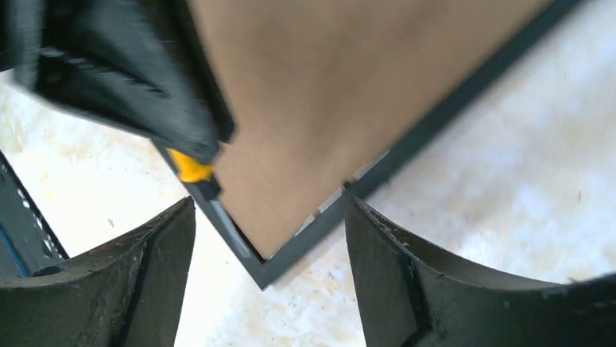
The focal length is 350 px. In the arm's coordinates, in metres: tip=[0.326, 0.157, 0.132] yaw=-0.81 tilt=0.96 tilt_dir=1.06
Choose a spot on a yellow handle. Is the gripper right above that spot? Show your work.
Yellow handle: at (195, 172)
Spot straight below the gripper: (332, 190)
Error right in the image ≈ -0.038 m
Error up in the image ≈ 0.014 m
Image right, in the arm's axes = (cos(yaw), sin(yaw)) = (cos(-0.81), sin(-0.81)) = (0.689, -0.724)
Image up, in the arm's axes = (-sin(yaw), cos(yaw)) = (0.724, 0.689)
Move = error right × image right + error up × image up = -0.038 × (0.689, -0.724) + 0.014 × (0.724, 0.689) = (-0.016, 0.037) m
Target = tip + move = (0.326, 0.157) + (-0.016, 0.037) = (0.310, 0.194) m
Distance to move = √((-0.016)² + 0.037²) = 0.040 m
Lined up (within 0.02 m)? 0.040 ≥ 0.02, so no
